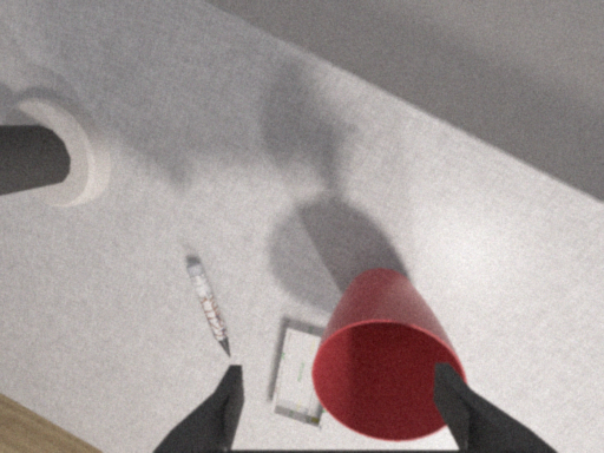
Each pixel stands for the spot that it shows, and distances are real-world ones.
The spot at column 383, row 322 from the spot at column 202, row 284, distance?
6.3 inches.

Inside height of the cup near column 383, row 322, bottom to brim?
3.5 inches.

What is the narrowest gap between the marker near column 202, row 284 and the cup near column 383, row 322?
4.5 inches.

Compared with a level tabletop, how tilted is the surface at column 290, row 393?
0 degrees.

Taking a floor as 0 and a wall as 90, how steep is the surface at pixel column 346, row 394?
84 degrees.

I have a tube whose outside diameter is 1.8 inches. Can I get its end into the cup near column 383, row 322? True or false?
True.

